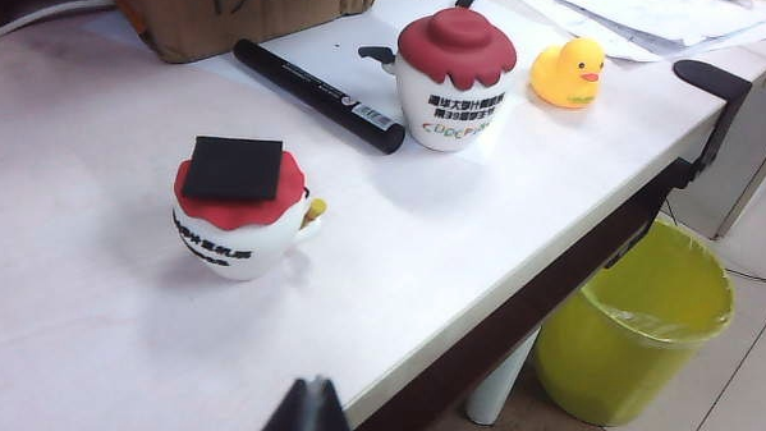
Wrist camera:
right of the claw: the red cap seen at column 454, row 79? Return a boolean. true
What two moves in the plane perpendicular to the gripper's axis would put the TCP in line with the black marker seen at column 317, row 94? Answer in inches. It's 1.0 inches left and 2.0 inches down.
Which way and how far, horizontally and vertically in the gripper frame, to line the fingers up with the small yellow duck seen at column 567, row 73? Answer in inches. Move 5.1 inches right and 1.9 inches down.
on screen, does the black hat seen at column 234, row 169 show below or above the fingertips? In the image, the black hat seen at column 234, row 169 is above the fingertips.
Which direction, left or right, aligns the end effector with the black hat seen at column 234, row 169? Left, judging by the image.
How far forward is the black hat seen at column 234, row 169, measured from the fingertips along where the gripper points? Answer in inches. Looks like 5.2 inches.
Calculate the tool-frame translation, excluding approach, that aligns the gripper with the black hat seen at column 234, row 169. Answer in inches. Go 1.8 inches left and 1.2 inches down.
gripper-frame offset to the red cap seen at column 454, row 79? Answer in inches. Move 1.9 inches right, 0.9 inches down and 8.2 inches forward.
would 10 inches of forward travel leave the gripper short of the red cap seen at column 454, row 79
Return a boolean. false
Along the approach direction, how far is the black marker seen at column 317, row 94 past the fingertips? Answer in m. 0.262 meters forward.
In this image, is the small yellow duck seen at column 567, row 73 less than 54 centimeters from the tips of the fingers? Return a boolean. true
